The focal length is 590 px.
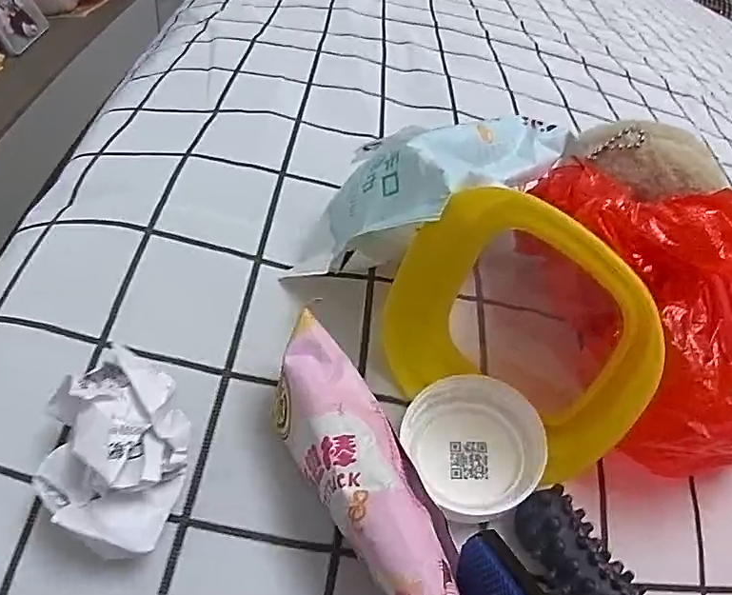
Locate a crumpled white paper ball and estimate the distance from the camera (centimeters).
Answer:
(120,463), 11.3 centimeters

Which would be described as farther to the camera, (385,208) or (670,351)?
(385,208)

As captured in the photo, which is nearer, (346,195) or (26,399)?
(26,399)

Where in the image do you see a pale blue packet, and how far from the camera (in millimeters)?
(423,181), 152 millimeters

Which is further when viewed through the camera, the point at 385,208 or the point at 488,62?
the point at 488,62

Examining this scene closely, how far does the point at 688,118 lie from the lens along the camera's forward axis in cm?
37.9

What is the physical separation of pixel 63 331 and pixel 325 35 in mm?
274

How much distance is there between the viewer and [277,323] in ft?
0.588

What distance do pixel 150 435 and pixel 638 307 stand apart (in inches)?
4.59

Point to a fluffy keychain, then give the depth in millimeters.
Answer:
[653,158], 184 millimeters

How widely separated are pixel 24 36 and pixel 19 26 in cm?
3.3

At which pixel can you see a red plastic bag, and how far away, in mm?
(709, 325), 137 mm

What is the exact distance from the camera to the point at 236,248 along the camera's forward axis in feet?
0.637

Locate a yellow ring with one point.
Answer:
[528, 325]

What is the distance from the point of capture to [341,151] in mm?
247

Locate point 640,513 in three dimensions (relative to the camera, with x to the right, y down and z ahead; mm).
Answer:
(86, 60, 154)

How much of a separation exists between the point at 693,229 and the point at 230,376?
135 millimetres

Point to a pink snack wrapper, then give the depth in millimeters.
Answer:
(376, 524), 111 millimeters

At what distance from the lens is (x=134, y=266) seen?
0.178 metres

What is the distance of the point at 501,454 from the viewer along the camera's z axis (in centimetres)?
15.1

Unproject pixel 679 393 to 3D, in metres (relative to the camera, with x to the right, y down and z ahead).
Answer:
(0.082, 0.021, 0.133)

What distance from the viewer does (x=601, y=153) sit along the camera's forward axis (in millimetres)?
194

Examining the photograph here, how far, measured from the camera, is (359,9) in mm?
400
